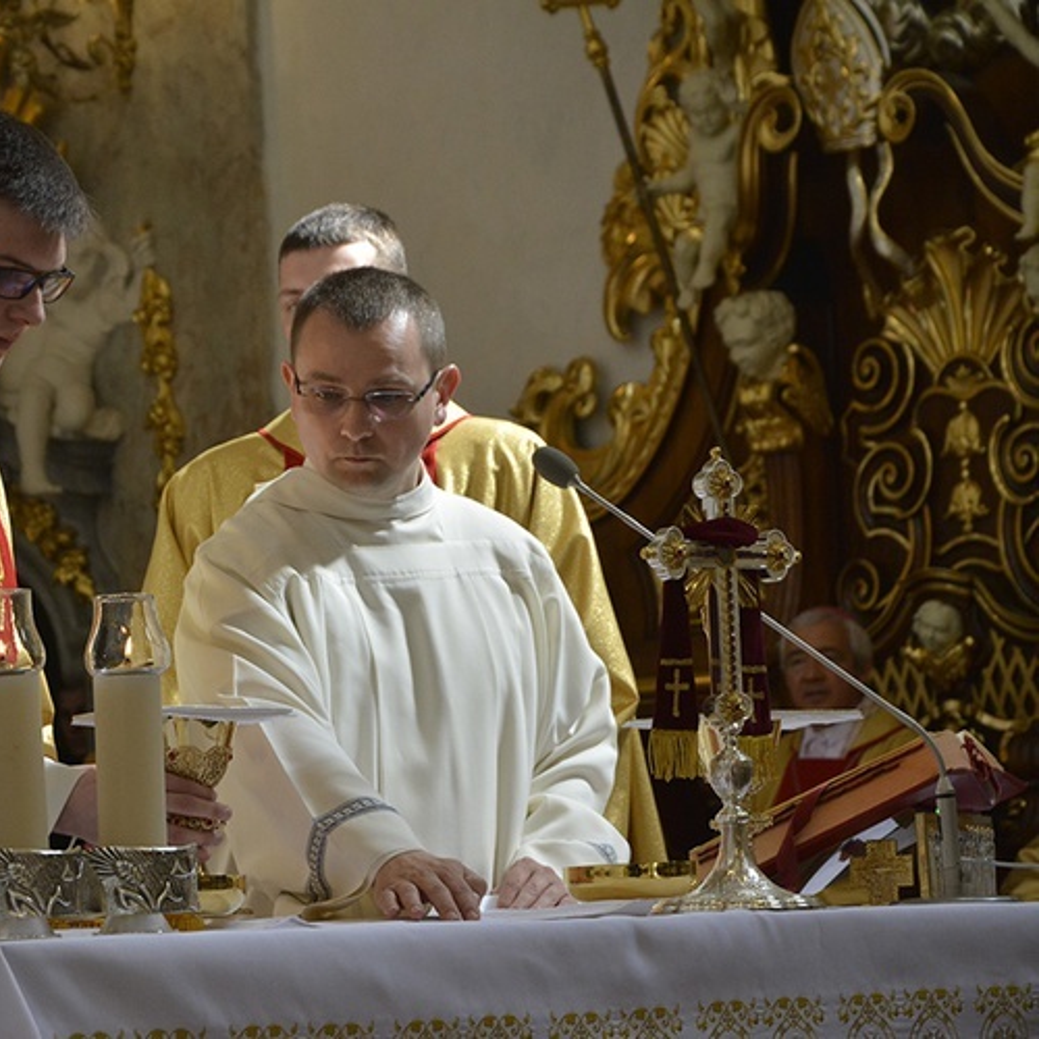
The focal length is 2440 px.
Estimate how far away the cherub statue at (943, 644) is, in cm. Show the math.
Edges: (939, 598), (939, 690)
Actual size ~ 27.0 cm
Size in pixels = 690 - 598 = 92 px
Depth = focal length * actual size / size in pixels = 2440 * 27.0 / 92 = 716.1 cm
